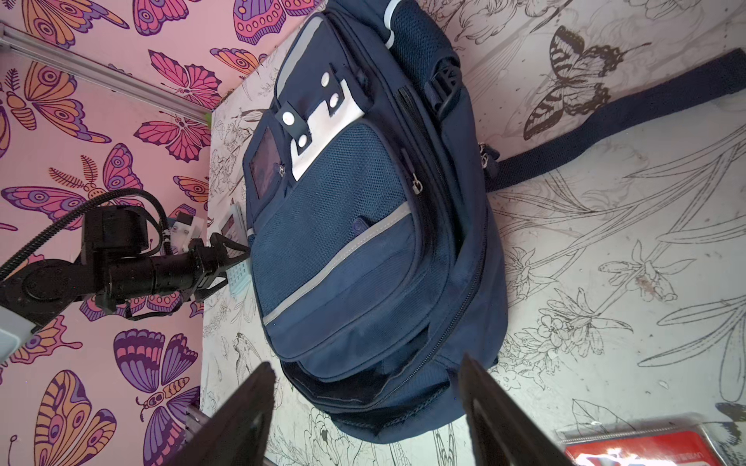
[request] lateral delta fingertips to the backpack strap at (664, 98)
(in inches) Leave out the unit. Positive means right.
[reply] +8.1
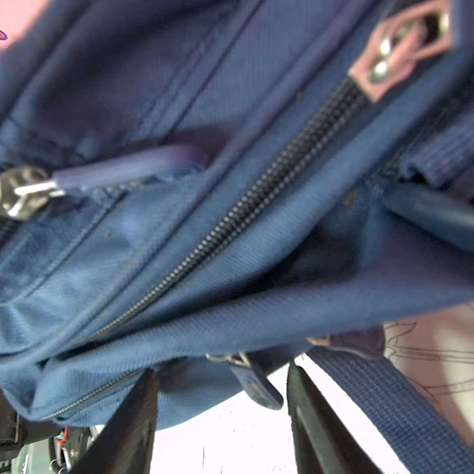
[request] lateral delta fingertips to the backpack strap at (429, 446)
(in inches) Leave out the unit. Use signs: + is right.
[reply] +3.1
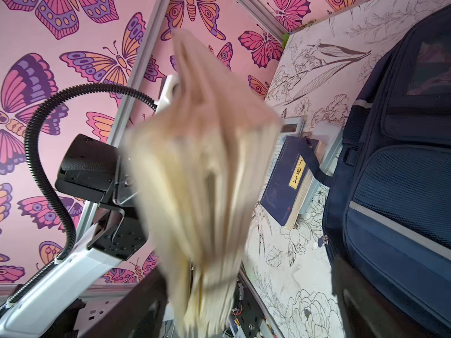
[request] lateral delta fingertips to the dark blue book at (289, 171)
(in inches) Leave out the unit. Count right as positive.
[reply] +3.5
